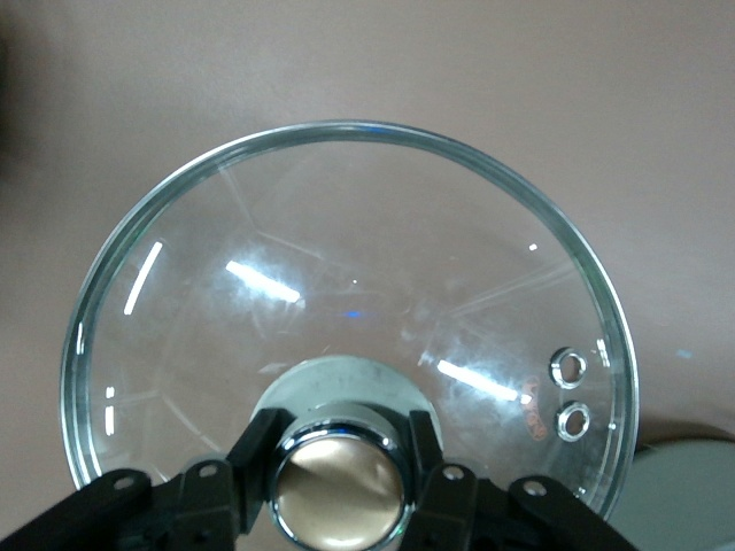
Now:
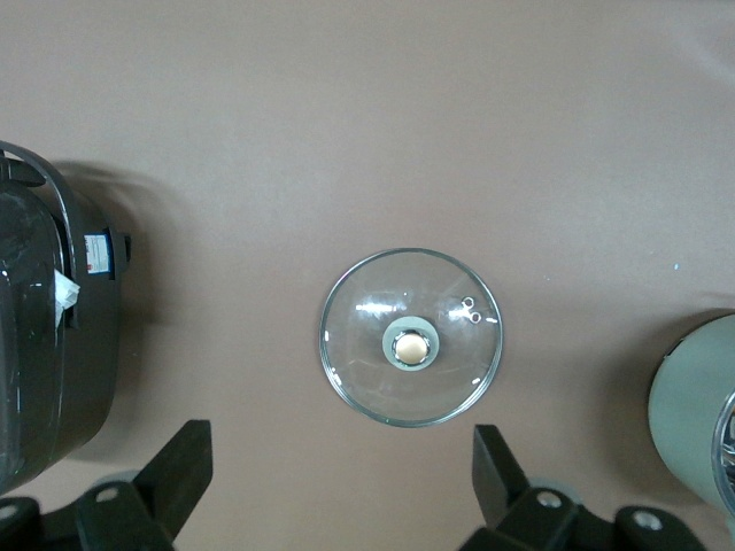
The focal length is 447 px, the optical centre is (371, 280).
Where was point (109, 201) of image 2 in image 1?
out of view
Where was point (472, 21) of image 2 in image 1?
out of view
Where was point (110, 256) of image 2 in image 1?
out of view
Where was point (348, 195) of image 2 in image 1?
[295, 93]
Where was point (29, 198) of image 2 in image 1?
out of view
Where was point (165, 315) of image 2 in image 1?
[3, 164]
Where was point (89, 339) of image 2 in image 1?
out of view
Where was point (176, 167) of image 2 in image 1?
out of view
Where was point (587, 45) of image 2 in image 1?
out of view
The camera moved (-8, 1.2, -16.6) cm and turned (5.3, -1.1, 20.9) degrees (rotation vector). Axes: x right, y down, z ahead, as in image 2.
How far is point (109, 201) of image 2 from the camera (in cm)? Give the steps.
Match in image 1: out of view, so can't triangulate
Depth ≈ 59.5 cm
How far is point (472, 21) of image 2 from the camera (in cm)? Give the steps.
Match in image 1: out of view, so can't triangulate
Depth ≈ 55.1 cm
